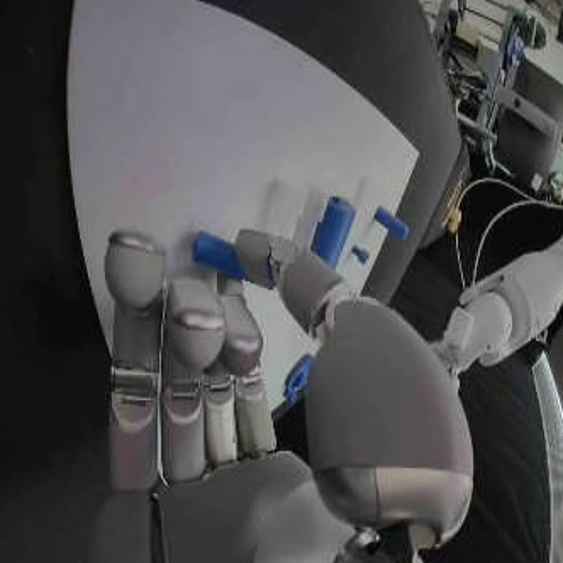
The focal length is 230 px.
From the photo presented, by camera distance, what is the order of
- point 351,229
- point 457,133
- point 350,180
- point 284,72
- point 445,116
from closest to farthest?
point 284,72, point 350,180, point 351,229, point 445,116, point 457,133

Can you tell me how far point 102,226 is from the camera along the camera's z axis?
0.09m

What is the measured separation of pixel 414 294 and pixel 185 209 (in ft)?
7.10

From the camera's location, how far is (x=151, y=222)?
10.4 cm

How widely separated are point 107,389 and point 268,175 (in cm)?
16.2

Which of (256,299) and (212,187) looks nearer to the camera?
(212,187)

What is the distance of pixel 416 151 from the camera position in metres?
0.29

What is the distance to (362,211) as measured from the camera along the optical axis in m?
0.25

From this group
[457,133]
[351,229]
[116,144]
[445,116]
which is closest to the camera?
[116,144]

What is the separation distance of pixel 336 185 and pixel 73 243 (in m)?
0.19

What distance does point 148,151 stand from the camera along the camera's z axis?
3.46 inches

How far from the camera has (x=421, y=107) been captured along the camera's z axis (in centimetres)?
24.2

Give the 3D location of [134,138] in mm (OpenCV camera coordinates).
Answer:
(-62, -52, 81)

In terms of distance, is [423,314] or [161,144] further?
[423,314]

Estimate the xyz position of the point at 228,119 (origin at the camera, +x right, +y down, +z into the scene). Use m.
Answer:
(-0.027, -0.068, 0.107)

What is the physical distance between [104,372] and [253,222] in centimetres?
12.9

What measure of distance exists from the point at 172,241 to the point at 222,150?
48 mm

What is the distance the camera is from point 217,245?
0.410 ft

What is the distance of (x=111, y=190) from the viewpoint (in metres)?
0.08

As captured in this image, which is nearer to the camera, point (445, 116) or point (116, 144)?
point (116, 144)

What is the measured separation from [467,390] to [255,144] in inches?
74.47

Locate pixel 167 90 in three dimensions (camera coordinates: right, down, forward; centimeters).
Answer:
(-4.8, -6.8, 8.1)

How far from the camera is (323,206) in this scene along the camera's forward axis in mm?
195
